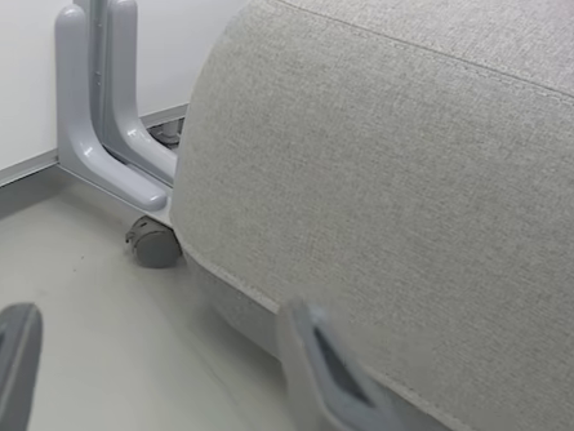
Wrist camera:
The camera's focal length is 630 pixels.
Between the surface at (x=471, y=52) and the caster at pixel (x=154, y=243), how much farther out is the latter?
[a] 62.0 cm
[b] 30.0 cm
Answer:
b
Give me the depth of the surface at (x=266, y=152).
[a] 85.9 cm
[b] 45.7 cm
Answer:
b
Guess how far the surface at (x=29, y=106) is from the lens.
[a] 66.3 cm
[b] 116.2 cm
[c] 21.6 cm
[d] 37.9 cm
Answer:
a
